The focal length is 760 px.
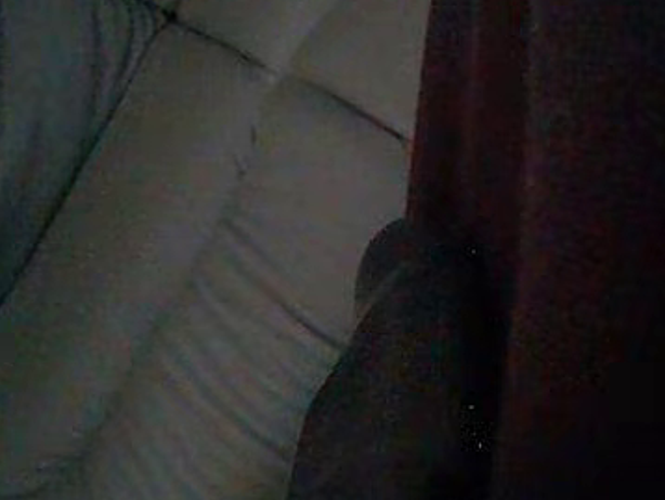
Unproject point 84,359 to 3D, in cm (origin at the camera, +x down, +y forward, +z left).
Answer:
(9.6, 70.3, 21.7)

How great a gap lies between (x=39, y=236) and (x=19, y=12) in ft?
0.771

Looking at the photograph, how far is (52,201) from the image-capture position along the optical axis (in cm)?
82.8

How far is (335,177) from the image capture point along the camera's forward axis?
54.6 centimetres

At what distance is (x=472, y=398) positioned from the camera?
60 millimetres

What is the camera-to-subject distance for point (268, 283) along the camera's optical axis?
22.07 inches

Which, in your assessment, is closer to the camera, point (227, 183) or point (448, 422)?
point (448, 422)

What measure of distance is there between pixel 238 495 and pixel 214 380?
0.083 meters

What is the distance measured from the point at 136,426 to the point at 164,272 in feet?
0.429

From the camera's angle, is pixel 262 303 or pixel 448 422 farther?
pixel 262 303

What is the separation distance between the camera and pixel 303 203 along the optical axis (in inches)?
22.00

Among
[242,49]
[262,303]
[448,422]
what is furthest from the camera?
[242,49]

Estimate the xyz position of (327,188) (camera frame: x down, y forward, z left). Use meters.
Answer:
(-0.045, 0.547, 0.003)

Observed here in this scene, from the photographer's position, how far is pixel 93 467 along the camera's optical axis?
64.6cm

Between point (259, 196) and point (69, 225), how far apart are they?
0.292 metres

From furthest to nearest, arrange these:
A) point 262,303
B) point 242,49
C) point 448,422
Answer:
point 242,49 > point 262,303 > point 448,422

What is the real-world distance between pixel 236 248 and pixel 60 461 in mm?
261

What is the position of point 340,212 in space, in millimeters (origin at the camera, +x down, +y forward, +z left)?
(-27, 535, -6)

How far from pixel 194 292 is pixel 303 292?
0.407 ft

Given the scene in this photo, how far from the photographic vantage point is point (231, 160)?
65.7 centimetres

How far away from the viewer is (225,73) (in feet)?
2.325

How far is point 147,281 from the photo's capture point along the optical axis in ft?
2.231
